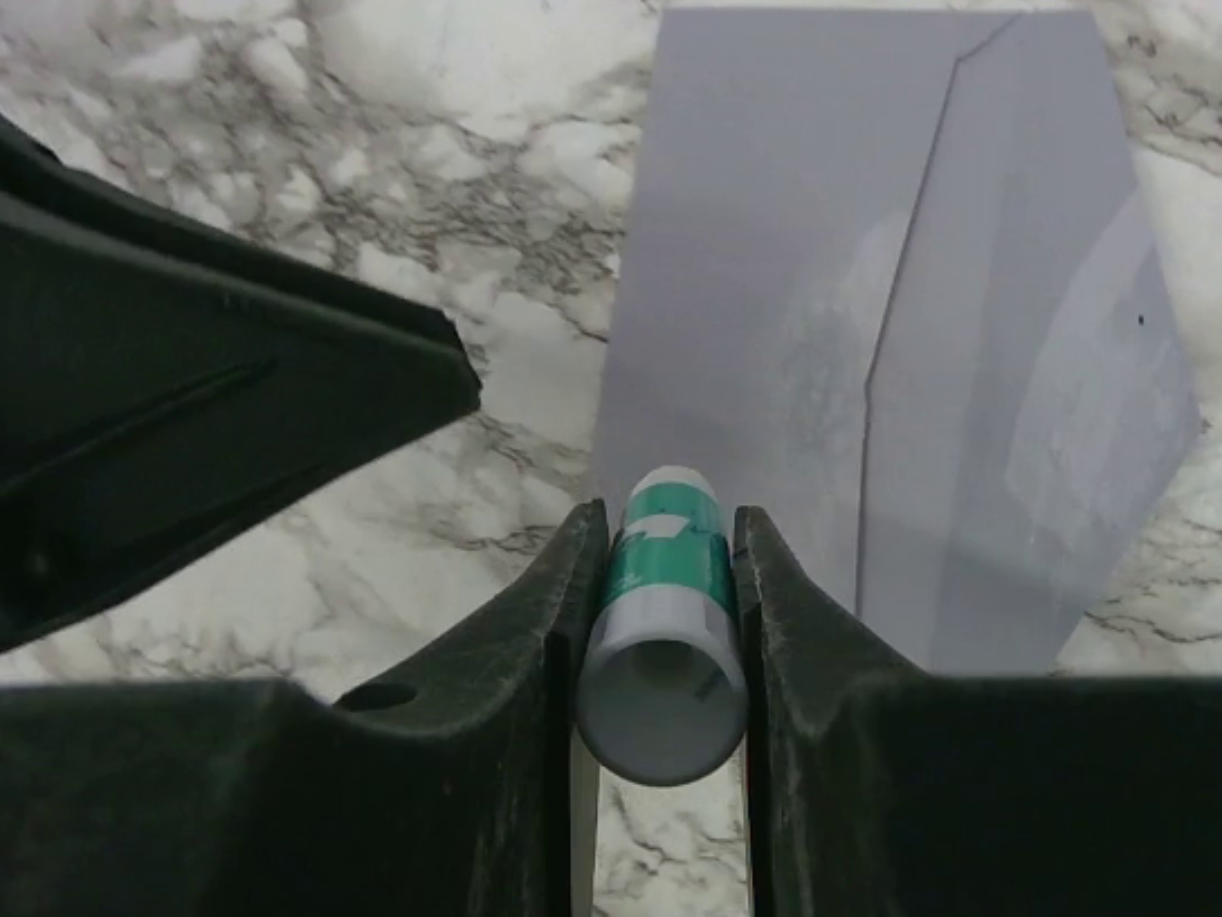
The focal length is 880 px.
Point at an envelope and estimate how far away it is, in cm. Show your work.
Location: (892, 322)
Opposite edges: (611, 337), (1179, 346)
Apparent size = √((1179 - 611)² + (346 - 337)²) = 568 px
Real size ≈ 16.3 cm
Distance from the camera = focal length × real size / apparent size = 880 × 16.3 / 568 = 25.3 cm
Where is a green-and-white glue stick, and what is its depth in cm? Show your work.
Location: (661, 697)
Opposite edges: (594, 627), (735, 627)
Apparent size = 735 - 594 = 141 px
Real size ≈ 1.7 cm
Distance from the camera = focal length × real size / apparent size = 880 × 1.7 / 141 = 10.6 cm
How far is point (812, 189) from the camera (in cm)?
26.3
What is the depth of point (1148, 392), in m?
0.234
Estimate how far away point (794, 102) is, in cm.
26.6
